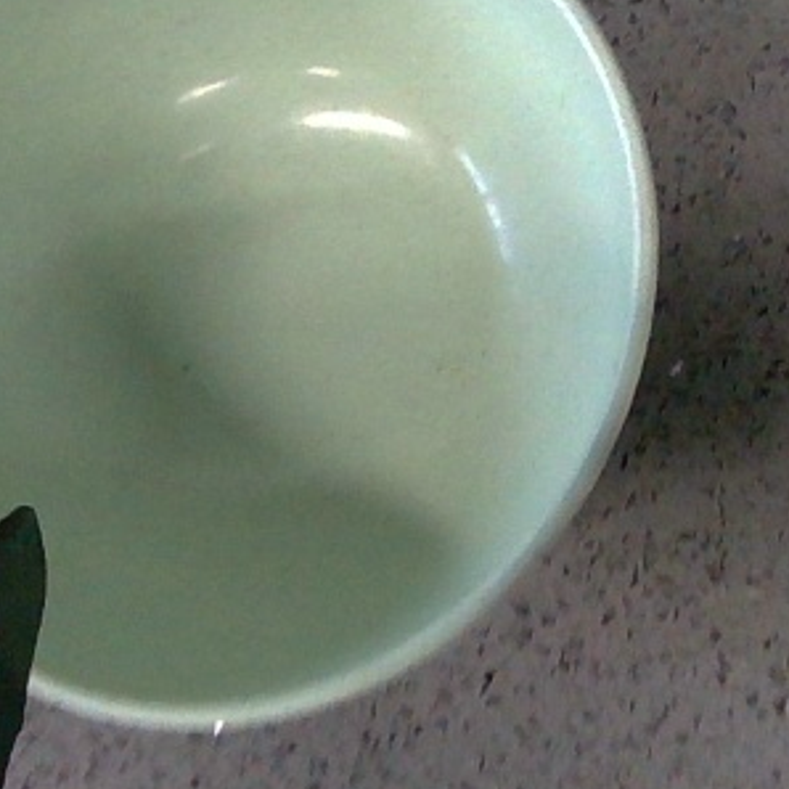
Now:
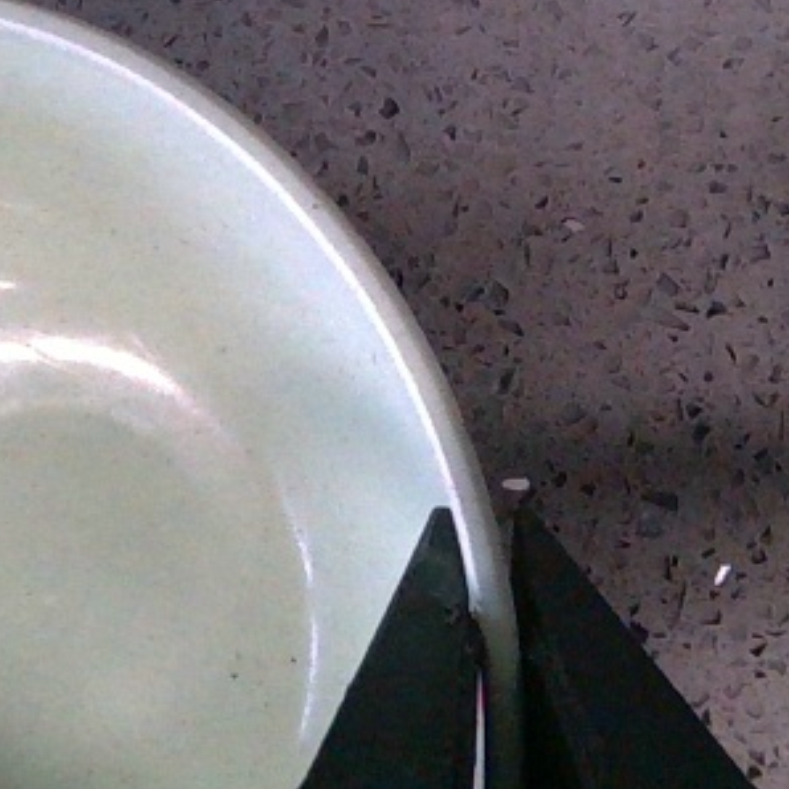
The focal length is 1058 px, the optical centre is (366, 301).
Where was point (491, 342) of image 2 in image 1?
[721, 143]
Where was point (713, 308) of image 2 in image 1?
out of view
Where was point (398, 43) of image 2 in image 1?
out of view
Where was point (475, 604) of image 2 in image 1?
on the gripper
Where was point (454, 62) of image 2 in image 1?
out of view
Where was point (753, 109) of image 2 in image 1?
out of view
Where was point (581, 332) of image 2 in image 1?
out of view
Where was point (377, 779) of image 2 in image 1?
on the gripper
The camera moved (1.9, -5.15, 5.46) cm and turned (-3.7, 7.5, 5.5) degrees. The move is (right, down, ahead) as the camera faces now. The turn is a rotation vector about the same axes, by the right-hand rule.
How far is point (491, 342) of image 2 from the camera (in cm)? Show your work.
Match in image 1: (721, 143)
Lens distortion: small
With the camera's turn undone = (721, 143) rotated by (3.7, -7.5, -5.5) degrees = (557, 53)
Disparity in y = 53 - 342 = -289 px
Pixels from centre = 53 - 301 = -248 px
Depth = (focal length * move down - pixels from centre * move ahead) / disparity = (1058 * (-5.15) - (-248) * 5.46) / (-289) = (-5448.7 - (-1354.08)) / (-289) = -4094.62 / (-289) = 14.2 cm
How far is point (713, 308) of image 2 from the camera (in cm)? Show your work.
Match in image 1: out of view, so can't triangulate
Depth ≈ 13.7 cm
